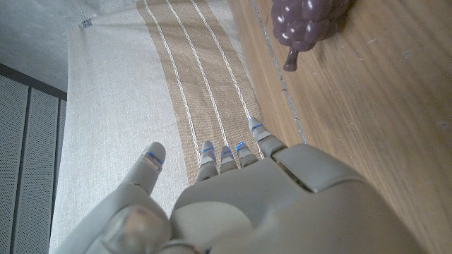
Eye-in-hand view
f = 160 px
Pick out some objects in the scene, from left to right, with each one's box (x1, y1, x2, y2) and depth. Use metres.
beige striped cloth: [50, 0, 262, 253], 0.675 m
purple grape bunch: [271, 0, 350, 71], 0.135 m

